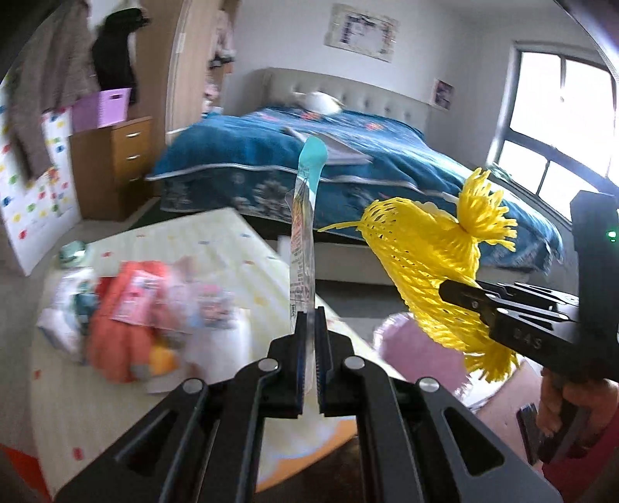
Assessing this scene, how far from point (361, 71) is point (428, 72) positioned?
33.64 inches

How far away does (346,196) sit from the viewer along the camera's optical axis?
23.25 inches

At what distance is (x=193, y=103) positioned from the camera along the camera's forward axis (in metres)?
1.356

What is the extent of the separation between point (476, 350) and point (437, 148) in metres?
2.830

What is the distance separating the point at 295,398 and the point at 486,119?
2.829m

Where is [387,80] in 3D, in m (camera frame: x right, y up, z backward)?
(0.860, 1.963, -1.940)

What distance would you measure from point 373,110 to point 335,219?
2069mm

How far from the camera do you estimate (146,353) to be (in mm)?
181

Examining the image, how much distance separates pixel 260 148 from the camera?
0.493 metres

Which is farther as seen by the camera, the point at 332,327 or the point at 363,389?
the point at 332,327

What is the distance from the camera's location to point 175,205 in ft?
1.902

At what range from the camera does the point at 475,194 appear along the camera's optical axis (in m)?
0.136

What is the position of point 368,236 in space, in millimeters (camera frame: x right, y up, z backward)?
(51, 21, -196)

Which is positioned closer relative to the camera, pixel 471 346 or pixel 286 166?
pixel 471 346

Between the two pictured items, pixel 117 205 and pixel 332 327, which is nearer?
pixel 332 327

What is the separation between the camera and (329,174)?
542mm

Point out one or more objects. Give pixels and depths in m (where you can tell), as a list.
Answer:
- blue bed [348,174]: 0.547 m
- orange glove [121,345]: 0.171 m
- clear snack wrapper [304,248]
- desk [217,236]: 0.408 m

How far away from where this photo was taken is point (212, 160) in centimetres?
46.9
